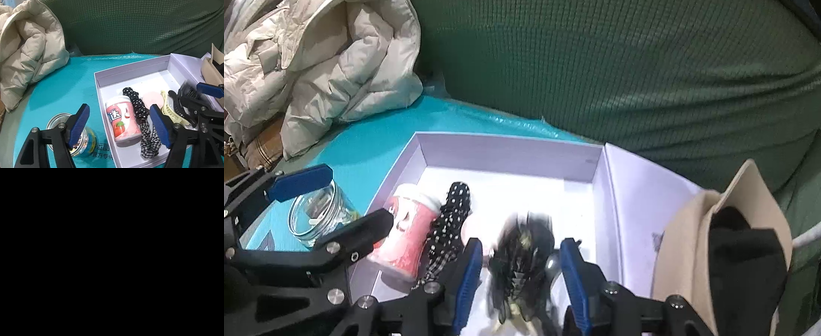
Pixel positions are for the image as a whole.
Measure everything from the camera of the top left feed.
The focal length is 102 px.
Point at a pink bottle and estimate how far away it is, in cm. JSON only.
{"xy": [123, 120], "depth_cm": 16.0}
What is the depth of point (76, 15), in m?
0.29
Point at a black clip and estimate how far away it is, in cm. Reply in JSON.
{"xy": [178, 107], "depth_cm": 19.5}
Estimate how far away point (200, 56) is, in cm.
35.4
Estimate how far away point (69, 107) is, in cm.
24.1
